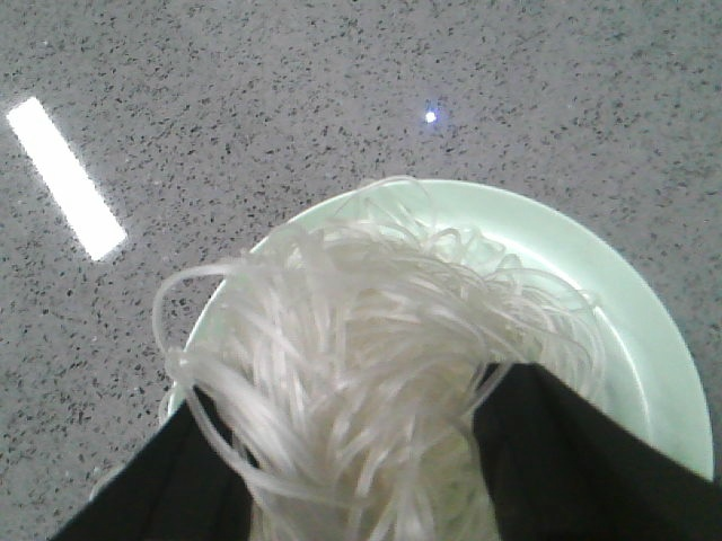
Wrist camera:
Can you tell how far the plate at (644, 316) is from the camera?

It's about 19.9cm away.

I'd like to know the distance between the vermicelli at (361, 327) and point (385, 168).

About 14.9cm, straight-line.

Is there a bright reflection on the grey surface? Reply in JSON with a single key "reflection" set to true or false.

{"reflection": true}

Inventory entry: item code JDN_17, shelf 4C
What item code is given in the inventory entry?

JDN_17

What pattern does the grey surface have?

Small dark speckles

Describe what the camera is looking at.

A tangled bundle of thin, whitish, translucent noodle-like strands is held between dark gripper fingers. Beneath it is a round pale green plate on a speckled grey surface. A bright strip of light reflects off the surface at the left.

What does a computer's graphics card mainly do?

It processes and renders the images that are shown on the display.

